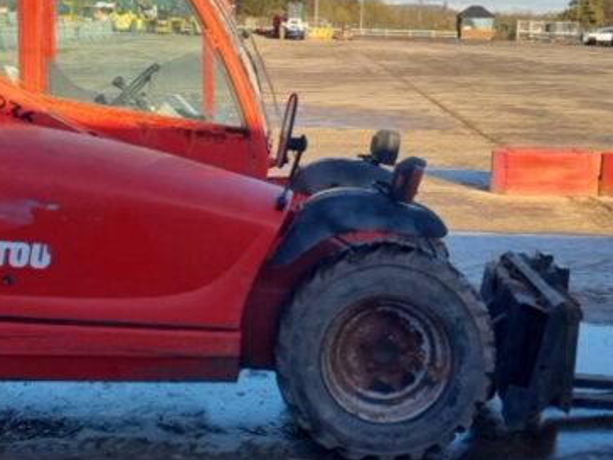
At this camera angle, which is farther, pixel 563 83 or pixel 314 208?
pixel 563 83

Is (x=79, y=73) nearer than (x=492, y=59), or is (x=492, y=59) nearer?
(x=79, y=73)

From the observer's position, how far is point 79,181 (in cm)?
452

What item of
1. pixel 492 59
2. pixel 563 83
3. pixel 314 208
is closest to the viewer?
pixel 314 208

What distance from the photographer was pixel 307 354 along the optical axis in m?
4.67

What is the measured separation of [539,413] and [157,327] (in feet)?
5.62

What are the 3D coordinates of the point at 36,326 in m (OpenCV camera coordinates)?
(-1.05, 0.37, 4.59)

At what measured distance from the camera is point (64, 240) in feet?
14.9

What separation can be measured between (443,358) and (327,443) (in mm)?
575

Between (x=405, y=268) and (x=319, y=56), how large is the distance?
51.8 m

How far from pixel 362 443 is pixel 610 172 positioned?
8.63 m

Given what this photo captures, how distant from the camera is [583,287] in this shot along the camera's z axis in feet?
27.6

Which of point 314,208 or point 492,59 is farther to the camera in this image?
point 492,59

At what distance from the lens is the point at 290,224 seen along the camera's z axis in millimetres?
4807

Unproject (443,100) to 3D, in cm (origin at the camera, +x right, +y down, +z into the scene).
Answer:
(338, -320, 2941)

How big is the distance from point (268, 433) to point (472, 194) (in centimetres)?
805

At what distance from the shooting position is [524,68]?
48.3 metres

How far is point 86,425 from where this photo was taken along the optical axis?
5263mm

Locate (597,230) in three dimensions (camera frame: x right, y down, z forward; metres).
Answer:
(2.63, 0.00, 10.87)

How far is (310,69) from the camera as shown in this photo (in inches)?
1700

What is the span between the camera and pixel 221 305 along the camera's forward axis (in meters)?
4.66

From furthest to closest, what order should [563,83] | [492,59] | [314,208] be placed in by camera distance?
[492,59] > [563,83] > [314,208]

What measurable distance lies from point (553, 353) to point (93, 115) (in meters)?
2.22
